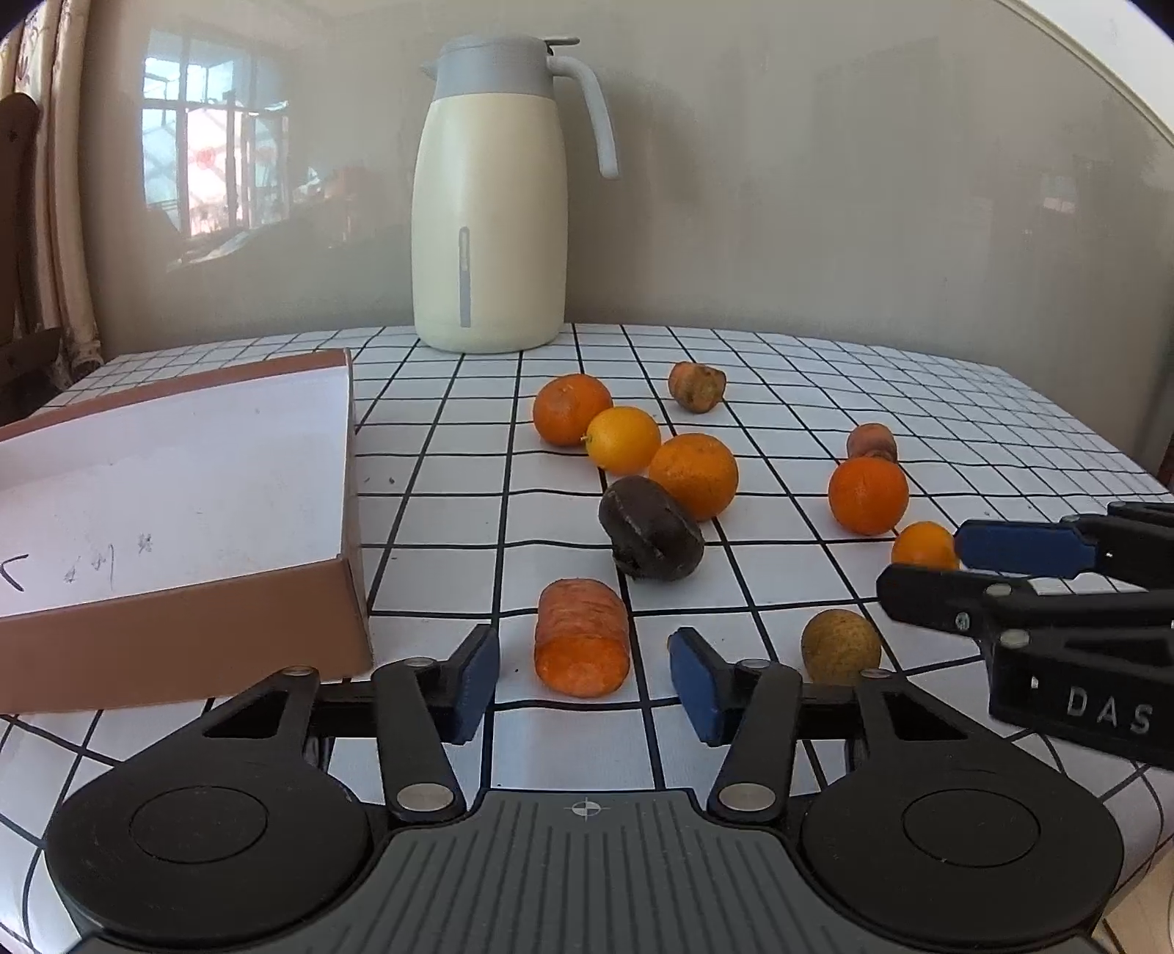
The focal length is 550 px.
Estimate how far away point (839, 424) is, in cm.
34.9
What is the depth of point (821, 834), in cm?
5.1
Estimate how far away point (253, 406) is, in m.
0.285
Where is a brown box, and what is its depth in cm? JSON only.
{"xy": [202, 498], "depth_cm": 23.0}
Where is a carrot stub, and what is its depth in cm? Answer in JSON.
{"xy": [580, 630], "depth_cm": 15.1}
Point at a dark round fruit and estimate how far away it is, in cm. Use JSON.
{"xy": [658, 541], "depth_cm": 18.8}
